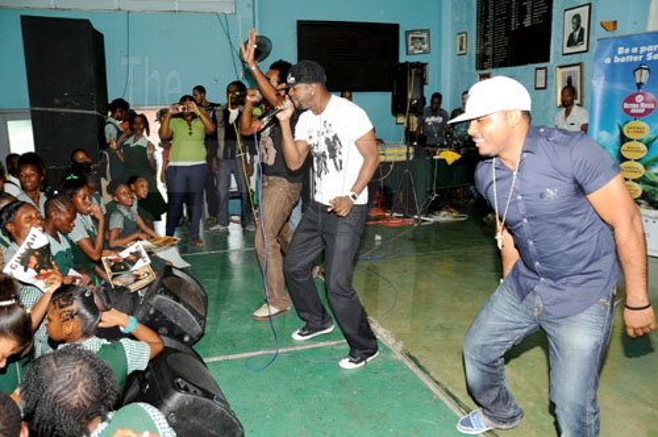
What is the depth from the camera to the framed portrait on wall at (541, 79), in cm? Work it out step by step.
Edge pixels: (540, 66), (540, 89)
True size parallel to the image plane ≈ 37.3 cm
Size in pixels = 89 - 66 = 23 px
Focal length ≈ 540 px
Depth = focal length · true size / size in pixels = 540 · 37.3 / 23 = 875.7 cm
